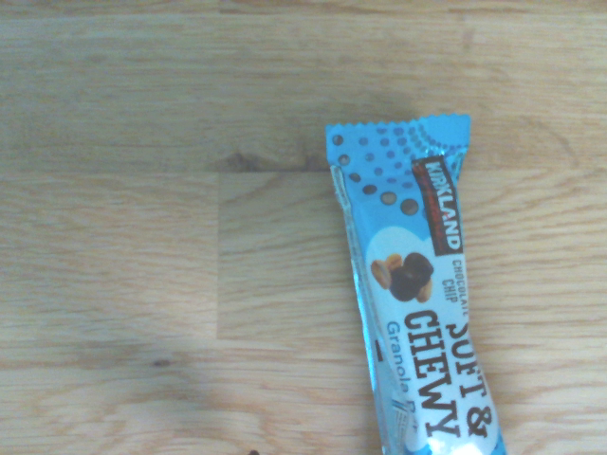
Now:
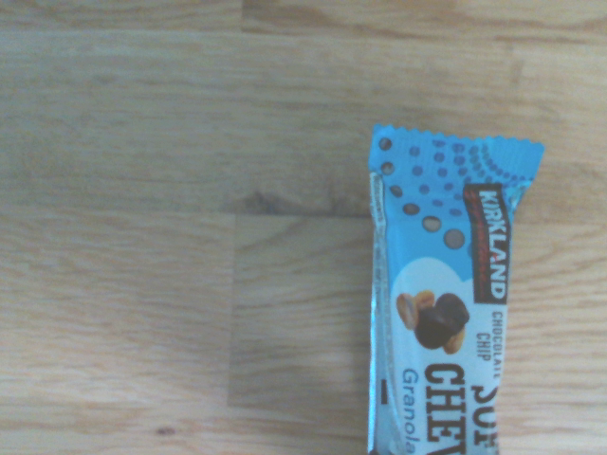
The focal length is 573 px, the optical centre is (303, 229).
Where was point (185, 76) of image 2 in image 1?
[169, 52]
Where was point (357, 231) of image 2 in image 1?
[328, 183]
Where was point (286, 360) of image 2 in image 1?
[269, 299]
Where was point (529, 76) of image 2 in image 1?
[475, 41]
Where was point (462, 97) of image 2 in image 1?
[416, 62]
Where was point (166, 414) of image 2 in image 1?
[161, 352]
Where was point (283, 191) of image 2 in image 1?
[260, 149]
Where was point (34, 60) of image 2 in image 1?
[33, 44]
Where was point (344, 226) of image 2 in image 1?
[317, 178]
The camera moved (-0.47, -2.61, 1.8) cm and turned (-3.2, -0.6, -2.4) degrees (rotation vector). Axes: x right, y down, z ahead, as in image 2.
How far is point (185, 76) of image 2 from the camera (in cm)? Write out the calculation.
In image 1: (169, 52)
Lens distortion: small
With the camera's turn undone = (169, 52) rotated by (3.2, 0.6, 2.4) degrees = (181, 11)
Shift in y = 11 - 76 = -65 px
Pixels from centre = 11 - 229 = -218 px
Depth = (focal length × move down - pixels from centre × move ahead) / shift = (573 × (-2.61) - (-218) × 1.8) / (-65) = (-1495.53 - (-392.4)) / (-65) = -1103.13 / (-65) = 17.0 cm
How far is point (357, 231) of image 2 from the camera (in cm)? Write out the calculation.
In image 1: (328, 183)
Lens distortion: small
With the camera's turn undone = (328, 183) rotated by (3.2, 0.6, 2.4) degrees = (337, 152)
Shift in y = 152 - 231 = -79 px
Pixels from centre = 152 - 229 = -77 px
Depth = (focal length × move down - pixels from centre × move ahead) / shift = (573 × (-2.61) - (-77) × 1.8) / (-79) = (-1495.53 - (-138.6)) / (-79) = -1356.93 / (-79) = 17.2 cm
